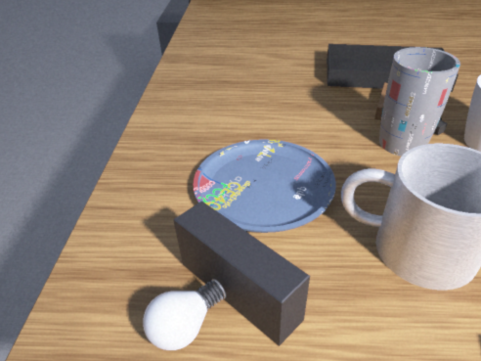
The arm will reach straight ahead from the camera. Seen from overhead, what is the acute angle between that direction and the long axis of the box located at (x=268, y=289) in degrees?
about 43 degrees
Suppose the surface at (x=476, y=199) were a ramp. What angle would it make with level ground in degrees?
about 90 degrees
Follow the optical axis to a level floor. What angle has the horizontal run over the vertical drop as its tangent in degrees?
about 51 degrees
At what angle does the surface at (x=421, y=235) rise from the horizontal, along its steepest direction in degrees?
about 90 degrees
